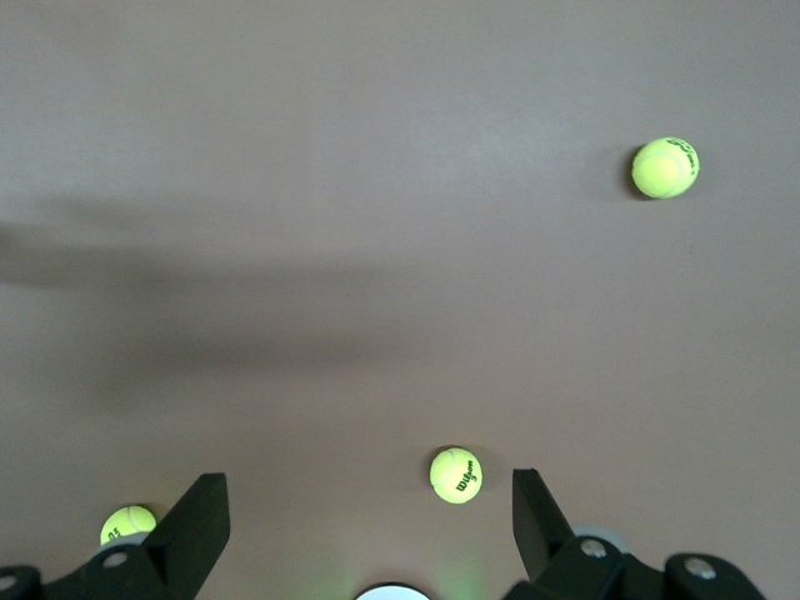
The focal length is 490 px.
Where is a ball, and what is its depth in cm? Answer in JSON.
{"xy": [665, 171], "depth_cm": 52.7}
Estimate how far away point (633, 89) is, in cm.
55.9
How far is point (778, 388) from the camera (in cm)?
63.0
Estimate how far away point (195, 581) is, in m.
0.123
